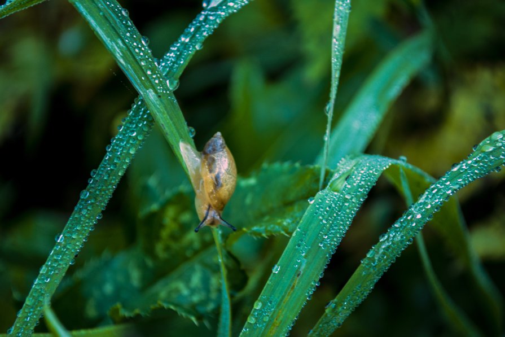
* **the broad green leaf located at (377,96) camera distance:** 5.5 inches
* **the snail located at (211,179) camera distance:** 4.0 inches
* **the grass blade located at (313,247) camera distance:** 3.9 inches
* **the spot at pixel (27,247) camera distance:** 6.6 inches
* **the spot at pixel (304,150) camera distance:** 6.7 inches
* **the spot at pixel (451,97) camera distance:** 6.7 inches
